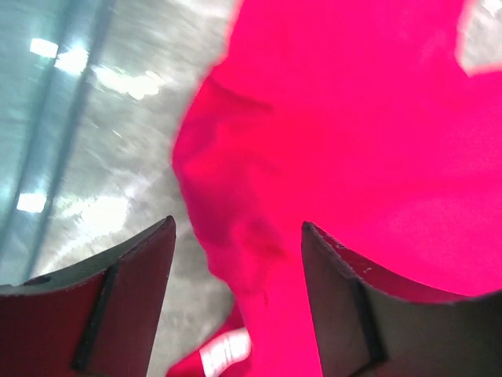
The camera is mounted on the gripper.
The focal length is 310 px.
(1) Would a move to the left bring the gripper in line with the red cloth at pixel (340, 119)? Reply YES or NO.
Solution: NO.
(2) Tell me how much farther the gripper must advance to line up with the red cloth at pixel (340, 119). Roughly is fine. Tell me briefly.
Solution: The gripper's remaining advance to be level with the red cloth at pixel (340, 119) is 11cm.
